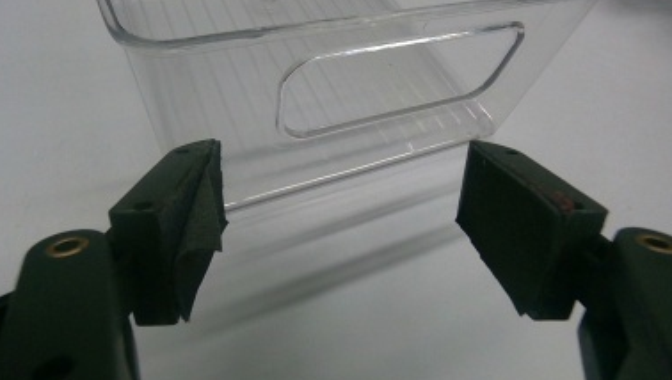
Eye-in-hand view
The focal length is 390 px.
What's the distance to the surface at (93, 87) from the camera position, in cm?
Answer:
17.0 cm
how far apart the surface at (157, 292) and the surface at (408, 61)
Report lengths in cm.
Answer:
18.4 cm
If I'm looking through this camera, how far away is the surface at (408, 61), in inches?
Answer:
8.5 in
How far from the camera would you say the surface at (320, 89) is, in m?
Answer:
0.190 m
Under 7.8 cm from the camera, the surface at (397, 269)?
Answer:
No
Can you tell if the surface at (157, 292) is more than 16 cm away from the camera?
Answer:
No
